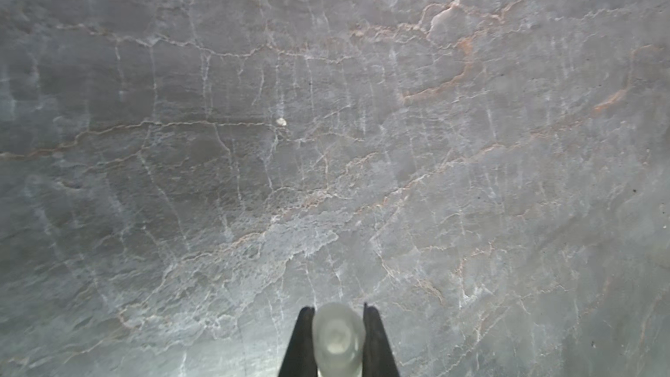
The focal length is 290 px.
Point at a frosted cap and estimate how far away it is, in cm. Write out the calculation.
Location: (338, 329)
Endpoints: (313, 347), (362, 347)
Span in pixels = 362 - 313 = 49 px
Actual span ≈ 1.3 cm
Distance = focal length * actual span / span in pixels = 290 * 1.3 / 49 = 7.7 cm
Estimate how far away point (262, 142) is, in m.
0.140
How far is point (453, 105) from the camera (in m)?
0.199
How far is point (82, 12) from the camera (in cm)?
10.9
